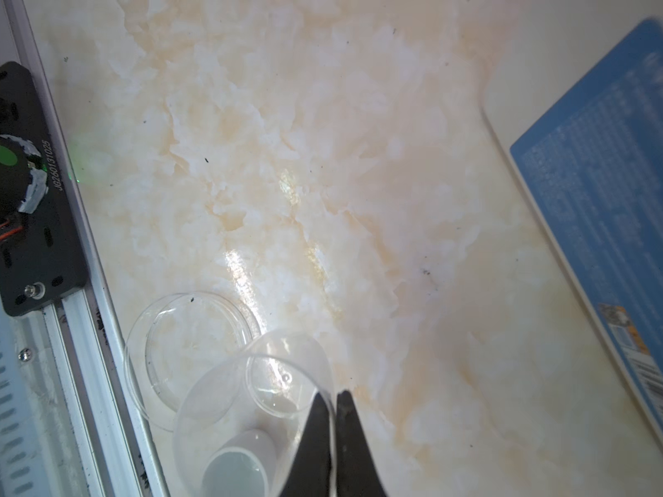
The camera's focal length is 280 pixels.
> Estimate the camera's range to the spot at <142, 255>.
Approx. 22.3 centimeters.
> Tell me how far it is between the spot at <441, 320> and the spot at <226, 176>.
Approx. 19.0 centimeters.
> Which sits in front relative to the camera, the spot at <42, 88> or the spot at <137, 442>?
The spot at <137, 442>.
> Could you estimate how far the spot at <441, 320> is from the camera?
Approx. 19.2 centimeters.
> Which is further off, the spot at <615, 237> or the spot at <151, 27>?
The spot at <151, 27>.
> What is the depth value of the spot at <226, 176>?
Approx. 22.0 centimeters.
